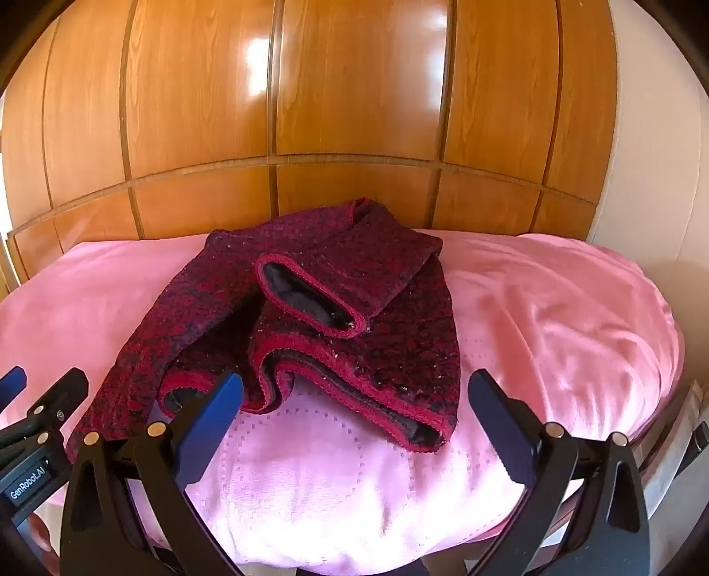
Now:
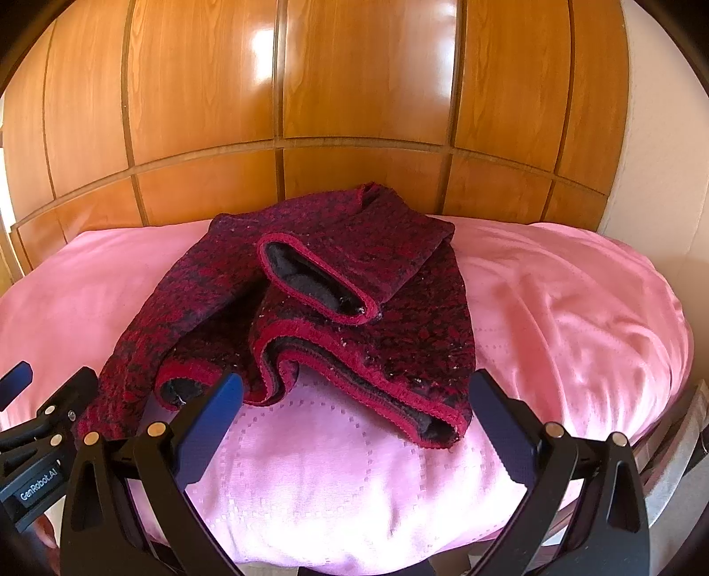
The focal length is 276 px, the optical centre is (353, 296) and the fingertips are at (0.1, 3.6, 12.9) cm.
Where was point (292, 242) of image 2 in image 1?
[287, 262]
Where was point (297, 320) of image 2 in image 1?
[293, 334]
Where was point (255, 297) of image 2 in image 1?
[252, 310]
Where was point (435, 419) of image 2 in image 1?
[421, 424]
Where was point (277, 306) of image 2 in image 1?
[274, 321]
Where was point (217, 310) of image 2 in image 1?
[217, 324]
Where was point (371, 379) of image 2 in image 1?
[361, 388]
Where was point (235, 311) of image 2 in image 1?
[234, 324]
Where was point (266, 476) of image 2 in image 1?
[265, 479]
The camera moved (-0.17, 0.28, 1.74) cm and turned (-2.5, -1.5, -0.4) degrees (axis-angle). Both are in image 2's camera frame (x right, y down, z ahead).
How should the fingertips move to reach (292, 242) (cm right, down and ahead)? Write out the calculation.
Match in image 1: (287, 262)
Lens distortion: small
With the camera's turn undone = (287, 262) rotated by (2.5, 1.5, 0.4) degrees = (294, 250)
Disparity in y = 250 - 242 = 8 px, too small to triangulate
Estimated depth ~ 17.1 cm
Right of the camera ~ -3.9 cm
Down from the camera ~ -3.5 cm
From the fingertips = (right, down, depth) - fingertips = (-3.9, -3.5, 17.1) - (0.1, 3.6, 12.9) = (-4.0, -7.1, 4.2) cm
Would the fingertips close on that exact spot? no
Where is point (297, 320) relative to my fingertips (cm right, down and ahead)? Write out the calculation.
Match in image 1: (293, 334)
Lens distortion: small
With the camera's turn undone = (293, 334) rotated by (2.5, 1.5, 0.4) degrees = (301, 321)
Disparity in x = 301 - 297 = 4 px, too small to triangulate
Estimated depth ~ 15.8 cm
Right of the camera = (x - centre x) * depth / focal length = (297 - 353) * 15.8 / 276 = -3.2 cm
Down from the camera = (y - centre y) * depth / focal length = (320 - 296) * 15.8 / 276 = 1.4 cm
From the fingertips = (right, down, depth) - fingertips = (-3.2, 1.4, 15.8) - (0.1, 3.6, 12.9) = (-3.3, -2.2, 2.9) cm
Would the fingertips close on that exact spot? no
